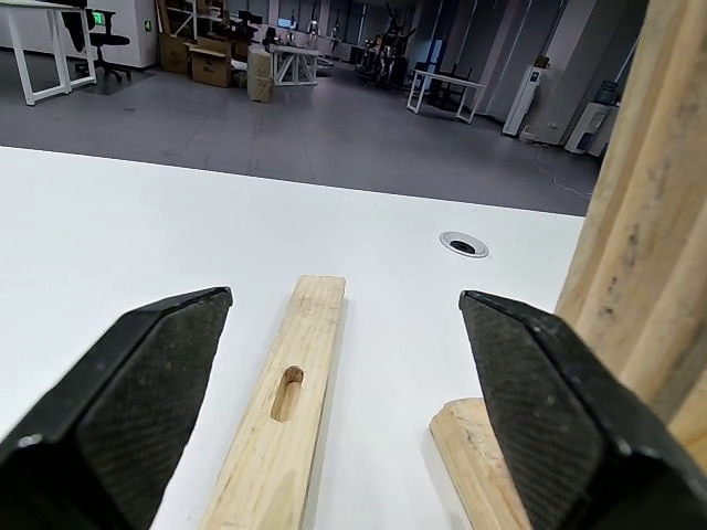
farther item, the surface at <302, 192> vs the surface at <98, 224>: surface at <302, 192>
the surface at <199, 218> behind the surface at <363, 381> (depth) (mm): 117
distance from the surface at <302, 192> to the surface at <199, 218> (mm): 138
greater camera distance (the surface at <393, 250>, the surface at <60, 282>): surface at <393, 250>
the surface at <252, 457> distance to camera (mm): 145
